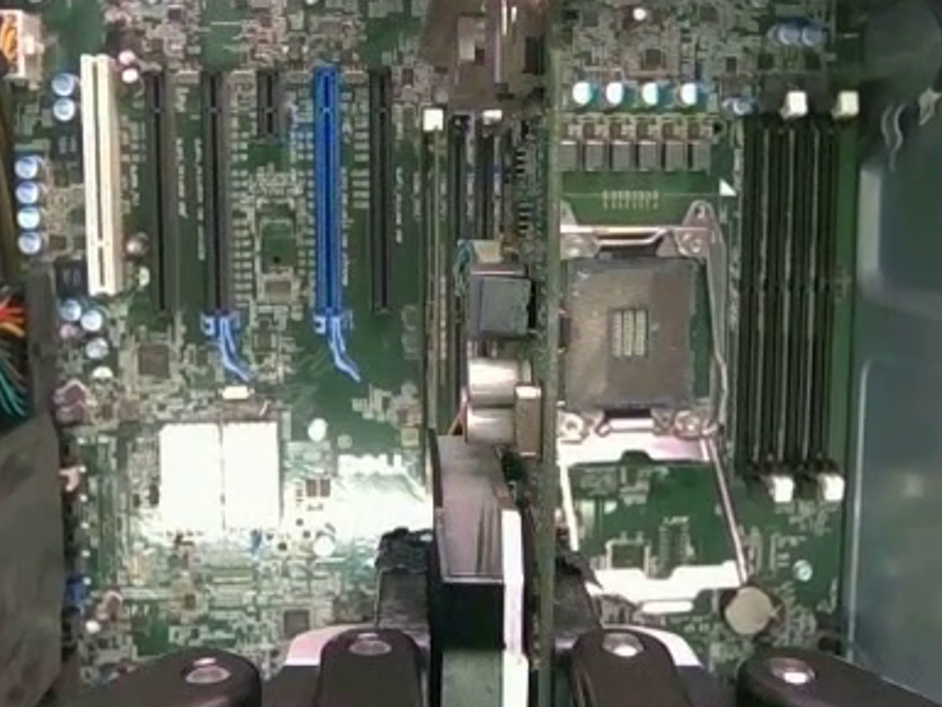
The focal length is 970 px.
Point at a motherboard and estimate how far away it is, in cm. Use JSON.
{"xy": [267, 214], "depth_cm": 36.1}
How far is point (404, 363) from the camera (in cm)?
36.9
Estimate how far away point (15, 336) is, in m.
0.334
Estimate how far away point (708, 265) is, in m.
0.373
